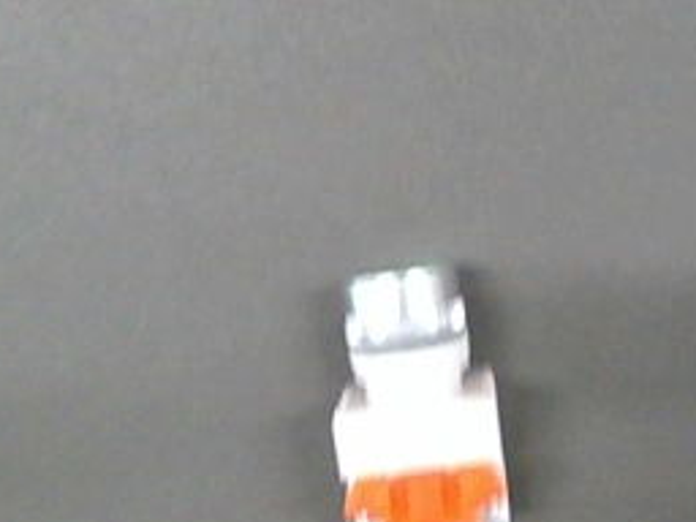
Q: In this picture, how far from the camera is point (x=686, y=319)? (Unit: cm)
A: 25 centimetres.
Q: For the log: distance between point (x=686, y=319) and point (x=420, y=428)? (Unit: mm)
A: 72 millimetres.
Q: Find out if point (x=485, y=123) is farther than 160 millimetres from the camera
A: Yes.
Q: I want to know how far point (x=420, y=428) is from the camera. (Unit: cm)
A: 24 centimetres.
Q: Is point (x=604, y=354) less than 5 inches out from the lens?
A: No.
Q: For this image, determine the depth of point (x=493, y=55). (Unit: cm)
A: 25 centimetres.
